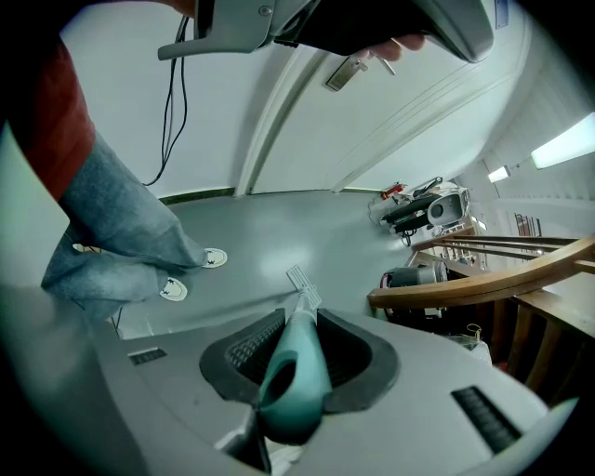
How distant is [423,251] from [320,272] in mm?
3131

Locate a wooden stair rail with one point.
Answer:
(483, 280)

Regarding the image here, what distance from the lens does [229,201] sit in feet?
3.566

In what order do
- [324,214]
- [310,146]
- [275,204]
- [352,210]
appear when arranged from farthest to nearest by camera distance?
[352,210], [324,214], [275,204], [310,146]

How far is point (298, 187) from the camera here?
1.405 meters

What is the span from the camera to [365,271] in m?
1.688

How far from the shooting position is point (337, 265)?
1.467m

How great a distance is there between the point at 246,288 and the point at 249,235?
40.9 cm

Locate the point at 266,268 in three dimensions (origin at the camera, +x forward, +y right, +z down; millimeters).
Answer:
(1077, -252, 250)

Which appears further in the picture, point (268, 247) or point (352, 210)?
point (352, 210)

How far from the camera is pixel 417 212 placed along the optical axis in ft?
6.028

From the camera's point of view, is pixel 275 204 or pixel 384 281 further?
pixel 384 281

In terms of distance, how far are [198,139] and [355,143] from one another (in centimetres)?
107.4

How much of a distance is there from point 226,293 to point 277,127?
1.081m

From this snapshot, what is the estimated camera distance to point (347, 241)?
1.667 meters

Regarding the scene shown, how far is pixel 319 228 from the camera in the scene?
1.498 metres

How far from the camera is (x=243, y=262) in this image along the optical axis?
1.000m

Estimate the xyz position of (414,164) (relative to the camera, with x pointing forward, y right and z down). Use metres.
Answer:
(1.713, 1.836, -1.151)
